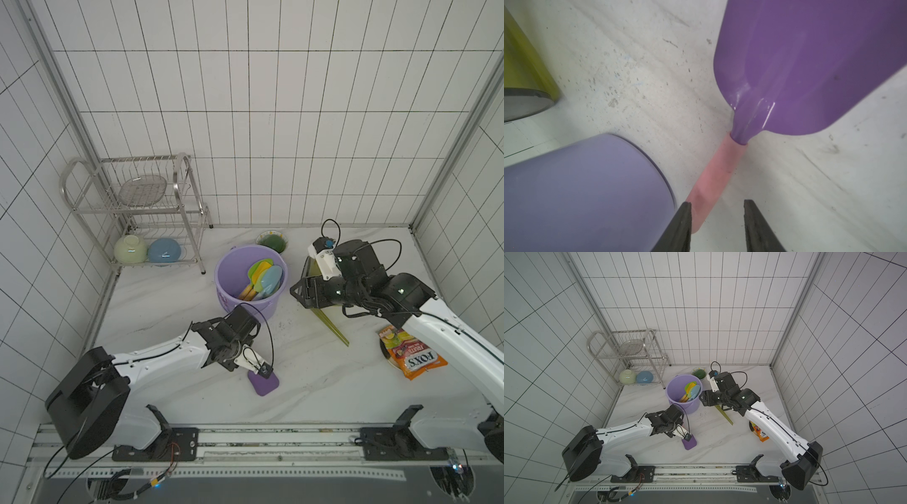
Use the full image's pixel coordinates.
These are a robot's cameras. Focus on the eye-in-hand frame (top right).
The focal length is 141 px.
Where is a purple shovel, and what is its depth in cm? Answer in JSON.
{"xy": [809, 65], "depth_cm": 7.1}
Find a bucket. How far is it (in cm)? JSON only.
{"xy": [580, 185], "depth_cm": 10.9}
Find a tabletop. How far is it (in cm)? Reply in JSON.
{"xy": [638, 72], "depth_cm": 11.6}
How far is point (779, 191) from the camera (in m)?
0.106
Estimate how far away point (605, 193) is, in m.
0.114
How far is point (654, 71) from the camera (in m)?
0.110
